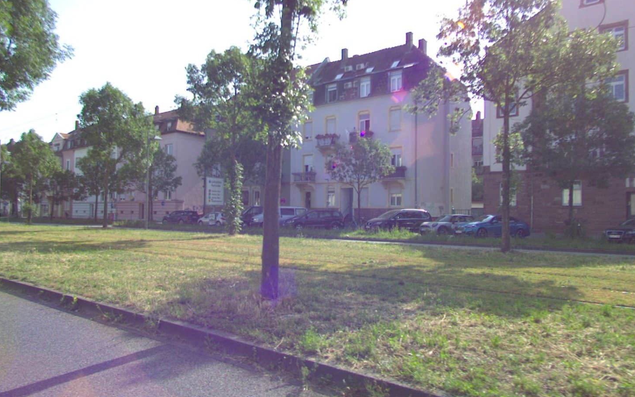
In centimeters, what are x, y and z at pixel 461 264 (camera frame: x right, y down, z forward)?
(364, 163, 1126)

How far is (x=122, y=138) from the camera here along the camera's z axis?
91.5 ft

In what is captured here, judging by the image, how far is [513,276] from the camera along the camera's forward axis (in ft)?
30.4

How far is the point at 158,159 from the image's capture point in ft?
152

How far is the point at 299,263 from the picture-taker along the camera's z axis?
36.6ft

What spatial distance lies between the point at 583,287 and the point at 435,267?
323 cm

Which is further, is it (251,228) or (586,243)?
(251,228)

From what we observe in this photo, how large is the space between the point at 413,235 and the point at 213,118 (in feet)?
43.1

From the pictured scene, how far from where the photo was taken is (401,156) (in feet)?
130

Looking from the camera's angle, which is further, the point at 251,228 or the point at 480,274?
the point at 251,228

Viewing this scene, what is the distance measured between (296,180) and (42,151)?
937 inches

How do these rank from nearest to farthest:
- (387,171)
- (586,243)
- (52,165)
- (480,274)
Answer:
(480,274), (586,243), (387,171), (52,165)

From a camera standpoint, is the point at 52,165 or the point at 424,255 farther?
the point at 52,165

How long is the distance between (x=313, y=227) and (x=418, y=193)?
13076 millimetres

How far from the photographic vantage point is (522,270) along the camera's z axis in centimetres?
1021

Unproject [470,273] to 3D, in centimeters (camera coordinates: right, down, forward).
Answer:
(325, 155, 950)

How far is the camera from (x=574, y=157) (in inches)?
868

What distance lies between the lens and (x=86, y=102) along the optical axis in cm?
2875

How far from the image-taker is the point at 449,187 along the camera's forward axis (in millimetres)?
43116

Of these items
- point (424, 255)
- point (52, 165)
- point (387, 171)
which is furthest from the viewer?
point (52, 165)

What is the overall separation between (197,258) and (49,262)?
3.66m

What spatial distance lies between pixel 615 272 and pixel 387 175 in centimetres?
2064

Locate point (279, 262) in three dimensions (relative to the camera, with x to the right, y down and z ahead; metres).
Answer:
(-0.98, 1.60, 11.16)
